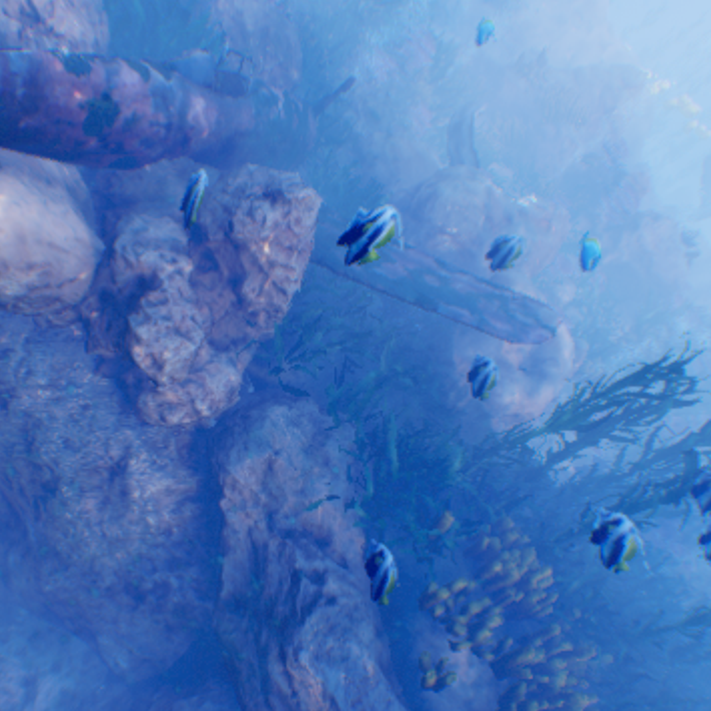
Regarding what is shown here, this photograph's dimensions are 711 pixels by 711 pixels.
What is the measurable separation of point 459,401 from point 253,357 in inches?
175

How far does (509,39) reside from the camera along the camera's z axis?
27.9 meters

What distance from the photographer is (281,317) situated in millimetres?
9281

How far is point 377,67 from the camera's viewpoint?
19.4m

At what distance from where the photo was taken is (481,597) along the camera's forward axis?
28.3 ft

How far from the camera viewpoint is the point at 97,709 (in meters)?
9.60

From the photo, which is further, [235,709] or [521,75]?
[521,75]

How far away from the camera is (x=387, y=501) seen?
31.4 ft

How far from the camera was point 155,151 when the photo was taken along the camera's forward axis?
28.5ft

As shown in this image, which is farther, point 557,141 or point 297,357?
point 557,141

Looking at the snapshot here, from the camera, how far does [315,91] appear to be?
17300mm

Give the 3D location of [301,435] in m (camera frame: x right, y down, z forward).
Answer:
(-0.82, 1.22, 9.32)

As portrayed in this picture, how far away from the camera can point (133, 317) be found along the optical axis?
7177mm

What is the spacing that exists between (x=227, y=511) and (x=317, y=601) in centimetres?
178

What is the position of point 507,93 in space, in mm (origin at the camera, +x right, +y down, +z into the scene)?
(5000, -8657, 23579)

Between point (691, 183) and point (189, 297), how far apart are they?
65.1 meters

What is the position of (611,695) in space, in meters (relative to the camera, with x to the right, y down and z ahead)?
(3.90, 5.24, 9.60)

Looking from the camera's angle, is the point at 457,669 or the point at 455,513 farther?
the point at 455,513

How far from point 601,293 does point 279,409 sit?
1508cm

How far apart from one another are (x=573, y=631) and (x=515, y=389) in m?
4.48

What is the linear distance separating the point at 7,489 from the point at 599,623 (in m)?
9.68

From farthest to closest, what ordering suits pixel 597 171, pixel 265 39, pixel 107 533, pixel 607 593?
pixel 597 171, pixel 265 39, pixel 607 593, pixel 107 533

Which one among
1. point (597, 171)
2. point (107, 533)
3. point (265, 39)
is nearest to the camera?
point (107, 533)
